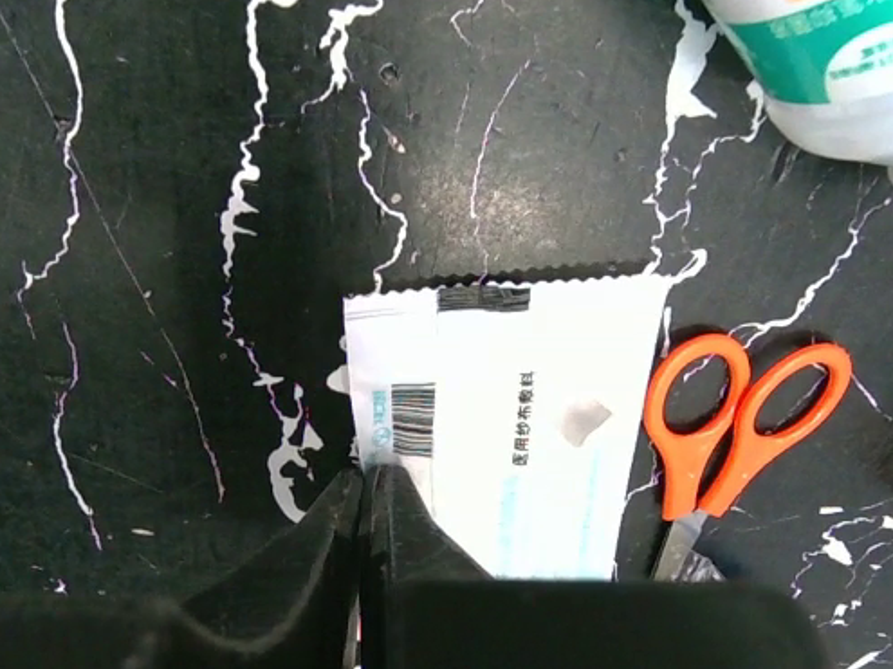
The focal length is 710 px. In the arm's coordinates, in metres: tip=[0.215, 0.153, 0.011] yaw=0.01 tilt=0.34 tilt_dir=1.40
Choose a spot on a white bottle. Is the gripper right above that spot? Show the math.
White bottle: at (861, 47)
Spot straight below the gripper: (364, 474)
Offset right in the image ~ 0.055 m
Offset up in the image ~ 0.085 m
Image right, in the arm's axes = (cos(yaw), sin(yaw)) = (cos(0.01), sin(0.01)) = (1.000, 0.010)
Image up, in the arm's axes = (-sin(yaw), cos(yaw)) = (-0.010, 1.000)
Move = offset right * image right + offset up * image up = 0.055 * (1.000, 0.010) + 0.085 * (-0.010, 1.000) = (0.054, 0.086) m
Goal = tip + move = (0.215, 0.153) + (0.054, 0.086) = (0.269, 0.239) m
Length of the move = sqrt(0.054**2 + 0.086**2) = 0.102 m
Lined up (within 0.02 m)? 0.102 >= 0.02, so no
